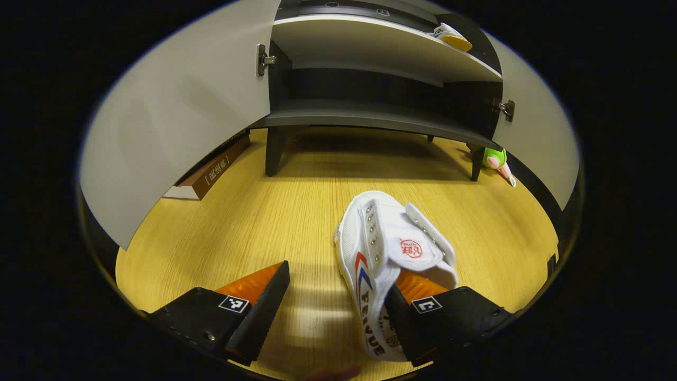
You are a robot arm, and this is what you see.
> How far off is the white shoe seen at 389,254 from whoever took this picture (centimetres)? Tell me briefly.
About 11.5 centimetres from the camera.
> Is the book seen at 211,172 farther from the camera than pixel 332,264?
Yes.
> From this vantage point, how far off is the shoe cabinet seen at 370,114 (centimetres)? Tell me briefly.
Close to 24.2 centimetres.
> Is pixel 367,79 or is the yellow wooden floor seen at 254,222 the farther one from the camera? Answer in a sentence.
Pixel 367,79 is further away.
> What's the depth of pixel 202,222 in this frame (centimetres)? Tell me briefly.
Depth: 20.5 centimetres.
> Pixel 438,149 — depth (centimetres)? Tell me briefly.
Estimated at 44.1 centimetres.
